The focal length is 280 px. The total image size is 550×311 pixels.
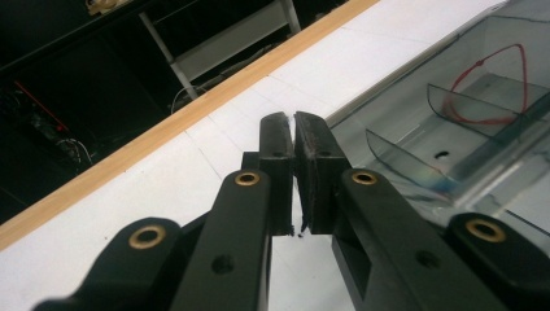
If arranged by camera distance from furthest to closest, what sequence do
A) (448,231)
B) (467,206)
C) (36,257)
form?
(36,257) → (467,206) → (448,231)

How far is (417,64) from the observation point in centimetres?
18.7

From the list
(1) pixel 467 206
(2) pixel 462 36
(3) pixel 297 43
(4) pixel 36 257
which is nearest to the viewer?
(1) pixel 467 206

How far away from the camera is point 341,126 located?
0.556ft

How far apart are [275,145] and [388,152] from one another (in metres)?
0.117

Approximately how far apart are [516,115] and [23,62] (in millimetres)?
1047

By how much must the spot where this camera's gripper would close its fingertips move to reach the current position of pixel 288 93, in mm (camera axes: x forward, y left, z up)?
(196, -9, 63)

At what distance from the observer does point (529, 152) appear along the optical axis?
16.3 centimetres

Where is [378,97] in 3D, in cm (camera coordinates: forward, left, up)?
(17.7, -6.4, 3.7)

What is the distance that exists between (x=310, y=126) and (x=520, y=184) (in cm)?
13.4

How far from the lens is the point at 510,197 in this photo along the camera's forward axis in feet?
0.499

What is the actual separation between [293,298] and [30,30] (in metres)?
1.568

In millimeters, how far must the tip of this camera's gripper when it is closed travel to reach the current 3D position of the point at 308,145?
14

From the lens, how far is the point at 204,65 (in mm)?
1577

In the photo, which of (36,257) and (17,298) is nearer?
(17,298)

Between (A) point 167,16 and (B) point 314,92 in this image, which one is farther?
(A) point 167,16

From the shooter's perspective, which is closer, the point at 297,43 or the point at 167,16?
the point at 297,43

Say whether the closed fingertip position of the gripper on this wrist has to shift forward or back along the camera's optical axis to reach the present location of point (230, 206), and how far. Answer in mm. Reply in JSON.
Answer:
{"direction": "back", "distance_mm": 40}

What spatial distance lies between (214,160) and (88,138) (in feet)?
5.730

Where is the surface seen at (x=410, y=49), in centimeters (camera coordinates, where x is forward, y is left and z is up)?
(28.1, -13.5, 10.7)

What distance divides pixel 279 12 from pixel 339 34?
4.892ft

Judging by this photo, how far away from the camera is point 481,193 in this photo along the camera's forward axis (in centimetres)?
15.8

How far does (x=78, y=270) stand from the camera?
0.228 meters

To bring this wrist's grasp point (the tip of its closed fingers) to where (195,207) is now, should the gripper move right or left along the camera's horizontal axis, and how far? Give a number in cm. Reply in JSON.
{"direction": "left", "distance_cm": 7.1}

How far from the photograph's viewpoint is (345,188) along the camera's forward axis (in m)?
0.076

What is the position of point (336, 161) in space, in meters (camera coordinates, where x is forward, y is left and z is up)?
(0.087, -0.019, -0.002)

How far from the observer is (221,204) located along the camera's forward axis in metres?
0.069
